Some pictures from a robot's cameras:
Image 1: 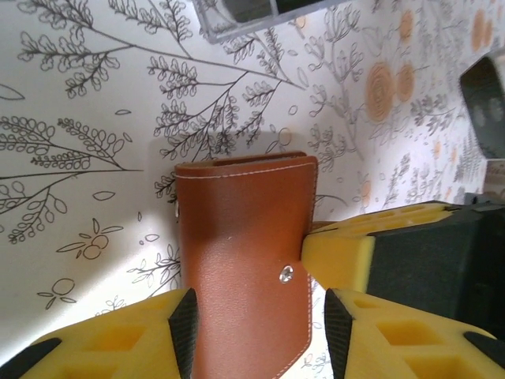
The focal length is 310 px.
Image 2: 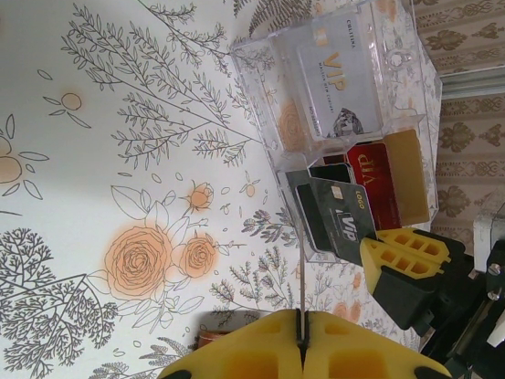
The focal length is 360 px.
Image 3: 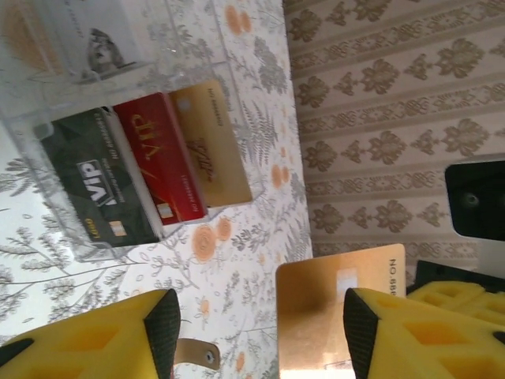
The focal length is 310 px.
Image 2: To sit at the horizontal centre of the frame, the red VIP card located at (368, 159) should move left.
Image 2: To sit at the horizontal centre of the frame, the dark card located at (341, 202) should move left.
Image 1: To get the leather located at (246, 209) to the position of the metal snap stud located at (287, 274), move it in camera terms 1.8 centimeters to the right, 3.2 centimeters down and 2.4 centimeters forward.
